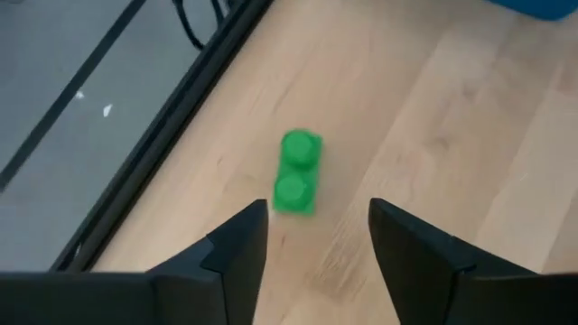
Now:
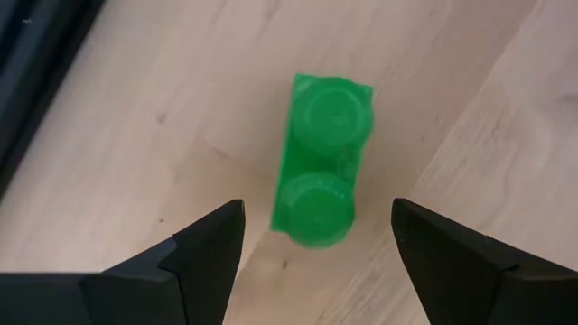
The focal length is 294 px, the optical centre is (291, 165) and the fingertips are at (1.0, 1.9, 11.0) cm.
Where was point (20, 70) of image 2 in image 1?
[161, 139]
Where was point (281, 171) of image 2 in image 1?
[276, 178]
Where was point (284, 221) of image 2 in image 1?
[279, 201]
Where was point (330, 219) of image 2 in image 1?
[300, 197]
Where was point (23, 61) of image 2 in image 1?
[163, 135]
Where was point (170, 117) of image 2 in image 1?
[223, 161]
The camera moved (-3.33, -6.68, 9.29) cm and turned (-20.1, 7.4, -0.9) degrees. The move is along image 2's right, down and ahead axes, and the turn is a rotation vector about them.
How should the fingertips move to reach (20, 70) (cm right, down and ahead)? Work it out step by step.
Same point in image 1: (161, 139)
Lens distortion: small
Corrected for the turn = (161, 139) rotated by (20.1, -7.4, 0.9) degrees = (96, 17)
Disparity in x = 96 - 20 = 76 px
Pixels from centre = 96 - 291 = -195 px
Depth = (focal length · move right - pixels from centre · move ahead) / disparity = (294 · (-3.33) - (-195) · 9.29) / 76 = (-979.02 - (-1811.55)) / 76 = 832.53 / 76 = 11.0 cm
Right of the camera ≈ -10.3 cm
Down from the camera ≈ -3.6 cm
Offset = (right, down, depth) - fingertips = (-10.3, -3.6, 11.0) - (1.0, 1.9, 11.0) = (-11.3, -5.5, 0.0) cm
Between the fingers? no
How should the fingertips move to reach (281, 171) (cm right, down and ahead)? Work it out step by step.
Same point in image 1: (276, 178)
Lens distortion: small
Corrected for the turn = (276, 178) rotated by (20.1, -7.4, 0.9) degrees = (236, 71)
Disparity in y = 71 - 171 = -100 px
Pixels from centre = 71 - 165 = -94 px
Depth = (focal length · move down - pixels from centre · move ahead) / disparity = (294 · (-6.68) - (-94) · 9.29) / (-100) = (-1963.92 - (-873.26)) / (-100) = -1090.66 / (-100) = 10.9 cm
Right of the camera = (x - centre x) · depth / focal length = (281 - 291) · 10.9 / 294 = -0.4 cm
Down from the camera = (y - centre y) · depth / focal length = (171 - 165) · 10.9 / 294 = 0.2 cm
Offset = (right, down, depth) - fingertips = (-0.4, 0.2, 10.9) - (1.0, 1.9, 11.0) = (-1.4, -1.7, -0.1) cm
Between the fingers? maybe
